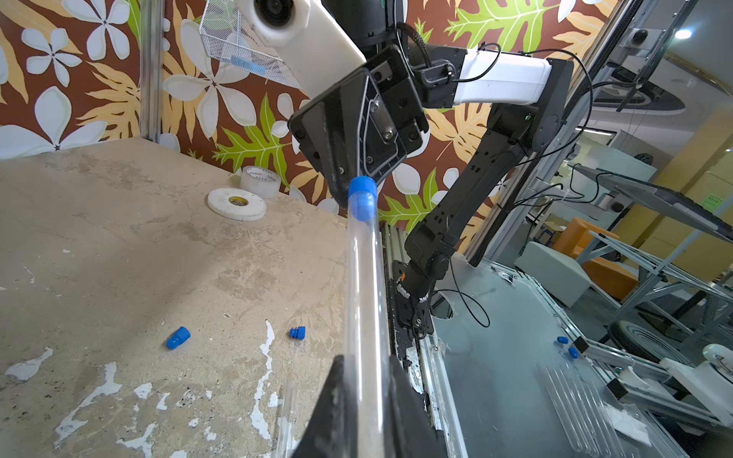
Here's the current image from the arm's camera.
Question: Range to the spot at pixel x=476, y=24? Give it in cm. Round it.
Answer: It's 60 cm away.

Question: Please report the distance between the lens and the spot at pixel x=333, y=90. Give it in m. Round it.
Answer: About 0.18 m.

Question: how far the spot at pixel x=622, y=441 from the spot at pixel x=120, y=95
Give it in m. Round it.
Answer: 1.23 m or so.

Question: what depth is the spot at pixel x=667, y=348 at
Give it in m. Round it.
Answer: The depth is 1.20 m.

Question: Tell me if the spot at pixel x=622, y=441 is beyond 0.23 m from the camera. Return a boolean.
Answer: true

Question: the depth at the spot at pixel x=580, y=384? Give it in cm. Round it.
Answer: Close to 53 cm.

